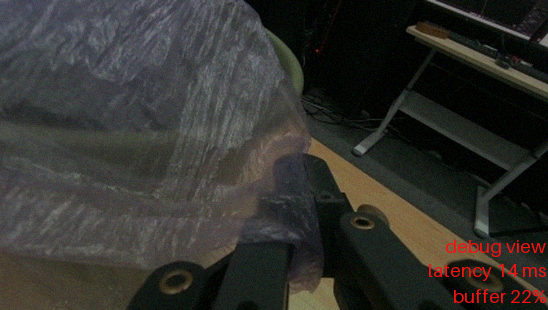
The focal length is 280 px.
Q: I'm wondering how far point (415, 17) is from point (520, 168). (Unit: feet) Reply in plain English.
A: It comes to 3.3 feet.
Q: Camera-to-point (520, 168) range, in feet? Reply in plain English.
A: 5.0 feet from the camera.
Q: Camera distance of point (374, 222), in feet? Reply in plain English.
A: It's 0.2 feet away.
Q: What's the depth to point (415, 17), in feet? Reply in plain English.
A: The camera is 4.7 feet from point (415, 17).
